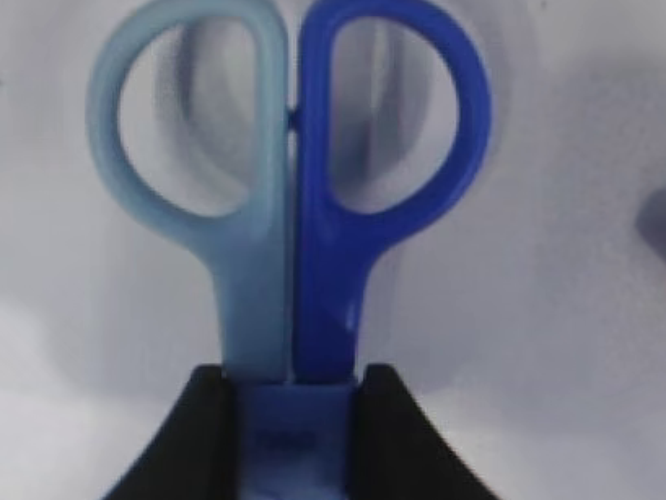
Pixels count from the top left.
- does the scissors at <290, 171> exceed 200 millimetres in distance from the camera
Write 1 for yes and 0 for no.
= 0
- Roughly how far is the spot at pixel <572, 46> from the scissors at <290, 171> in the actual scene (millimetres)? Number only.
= 41
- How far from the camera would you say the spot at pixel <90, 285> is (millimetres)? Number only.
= 116
